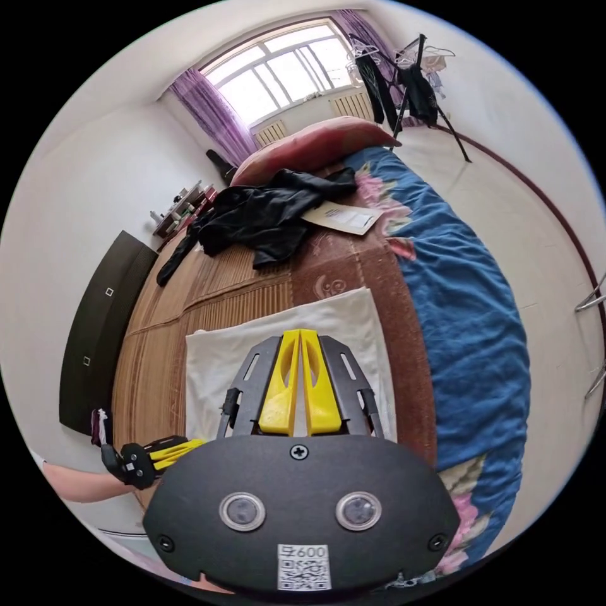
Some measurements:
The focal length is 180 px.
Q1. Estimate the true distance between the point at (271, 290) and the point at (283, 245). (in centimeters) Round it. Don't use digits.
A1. Nine centimetres.

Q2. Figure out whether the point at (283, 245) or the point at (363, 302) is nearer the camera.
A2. The point at (363, 302).

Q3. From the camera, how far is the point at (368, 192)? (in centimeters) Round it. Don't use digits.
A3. Thirty-four centimetres.

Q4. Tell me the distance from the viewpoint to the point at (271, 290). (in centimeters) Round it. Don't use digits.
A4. Thirty-two centimetres.

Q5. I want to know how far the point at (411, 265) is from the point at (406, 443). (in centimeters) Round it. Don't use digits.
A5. Twenty-three centimetres.

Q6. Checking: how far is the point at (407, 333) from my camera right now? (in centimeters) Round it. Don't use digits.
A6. Twenty centimetres.

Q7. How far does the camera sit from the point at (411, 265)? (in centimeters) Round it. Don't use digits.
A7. Twenty-two centimetres.

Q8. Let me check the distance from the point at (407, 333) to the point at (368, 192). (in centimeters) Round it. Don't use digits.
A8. Thirty-three centimetres.

